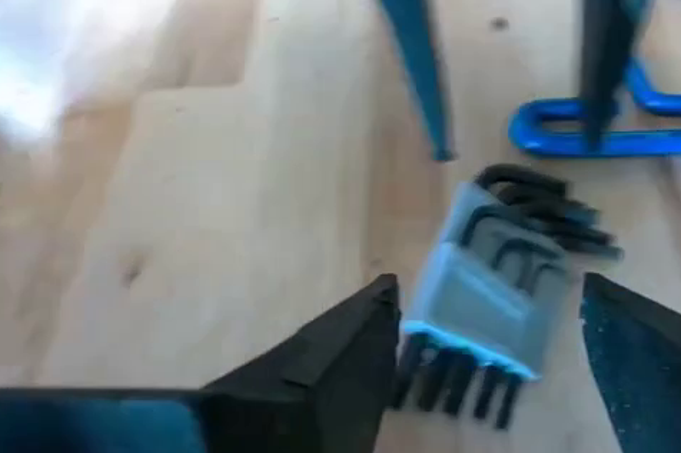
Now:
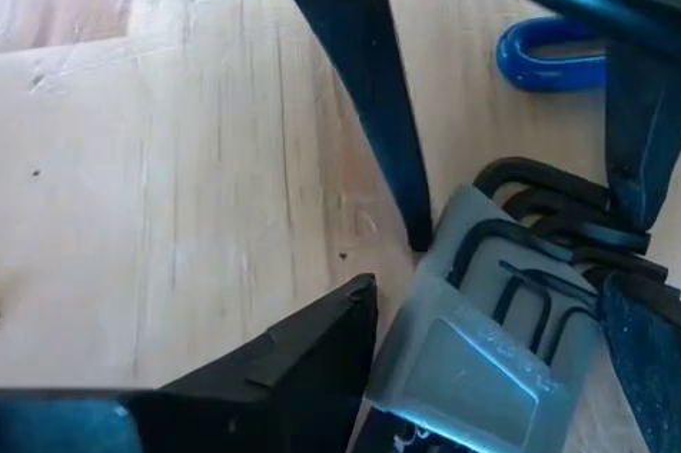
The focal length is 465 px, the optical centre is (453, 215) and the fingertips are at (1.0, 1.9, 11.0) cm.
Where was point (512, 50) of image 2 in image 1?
[519, 124]
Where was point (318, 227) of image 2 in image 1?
[360, 238]
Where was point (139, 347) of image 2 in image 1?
[231, 310]
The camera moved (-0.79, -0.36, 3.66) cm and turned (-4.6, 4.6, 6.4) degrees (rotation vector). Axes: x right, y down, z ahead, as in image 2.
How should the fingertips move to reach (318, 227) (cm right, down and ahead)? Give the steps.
In image 1: (360, 238)
Lens distortion: small, but the shift is too small to rely on once the turn is undone
Estimated depth ≈ 11.3 cm
Right of the camera = (x − centre x) × depth ÷ focal length = (318 − 453) × 11.3 ÷ 465 = -3.3 cm
Down from the camera = (y − centre y) × depth ÷ focal length = (227 − 215) × 11.3 ÷ 465 = 0.3 cm
Offset = (right, down, depth) − fingertips = (-3.3, 0.3, 11.3) − (1.0, 1.9, 11.0) = (-4.3, -1.6, 0.3) cm
Between the fingers? maybe
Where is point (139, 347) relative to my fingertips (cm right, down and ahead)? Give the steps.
In image 1: (231, 310)
Lens distortion: small
Without the rotation = (231, 310) rotated by (4.6, -4.6, -6.4) degrees = (198, 302)
Parallax in x = 198 − 139 = 59 px
Pixels from centre = 198 − 453 = -255 px
Depth = (focal length × move right − pixels from centre × move ahead) ÷ parallax = (465 × (-0.79) − (-255) × 3.66) ÷ 59 = (-367.35 − (-933.3)) ÷ 59 = 565.95 ÷ 59 = 9.6 cm
Right of the camera = (x − centre x) × depth ÷ focal length = (139 − 453) × 9.6 ÷ 465 = -6.5 cm
Down from the camera = (y − centre y) × depth ÷ focal length = (347 − 215) × 9.6 ÷ 465 = 2.7 cm
Offset = (right, down, depth) − fingertips = (-6.5, 2.7, 9.6) − (1.0, 1.9, 11.0) = (-7.5, 0.8, -1.4) cm
Between the fingers? no
